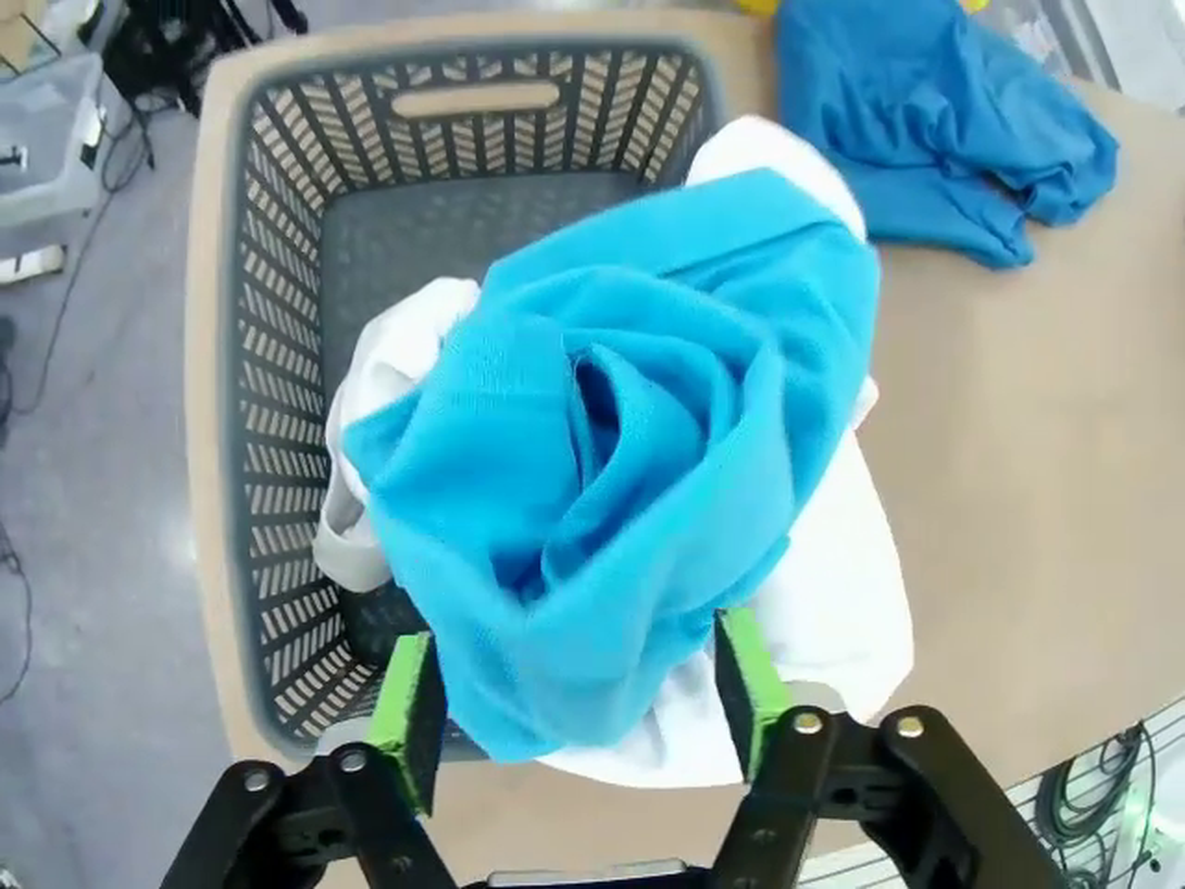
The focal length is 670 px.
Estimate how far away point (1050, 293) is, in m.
0.422
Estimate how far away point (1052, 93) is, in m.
0.405
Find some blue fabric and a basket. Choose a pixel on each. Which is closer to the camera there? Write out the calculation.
Blue fabric: at (595, 476), depth ≈ 19.7 cm
Basket: at (397, 167), depth ≈ 35.3 cm
Depths: 19.7 < 35.3
Closer to the camera: blue fabric
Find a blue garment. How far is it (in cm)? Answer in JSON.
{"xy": [948, 130], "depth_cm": 37.7}
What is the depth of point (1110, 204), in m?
0.437
